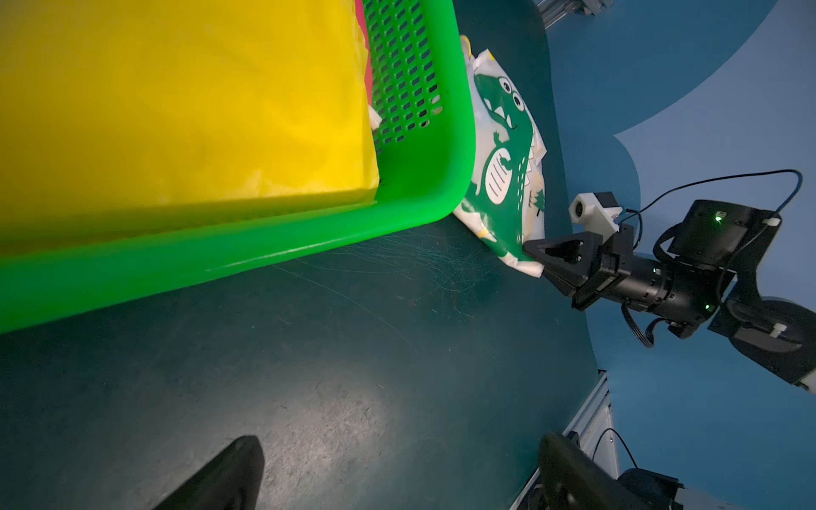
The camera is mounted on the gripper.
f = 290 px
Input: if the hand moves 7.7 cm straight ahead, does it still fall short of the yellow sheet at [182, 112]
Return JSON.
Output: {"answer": false}
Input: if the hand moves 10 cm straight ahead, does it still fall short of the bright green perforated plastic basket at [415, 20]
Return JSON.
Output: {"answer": true}
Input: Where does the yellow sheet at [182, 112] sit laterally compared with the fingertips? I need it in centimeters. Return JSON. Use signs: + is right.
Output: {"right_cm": -8.4}
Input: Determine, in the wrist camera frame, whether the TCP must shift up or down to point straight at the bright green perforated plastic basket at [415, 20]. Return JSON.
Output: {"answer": "up"}
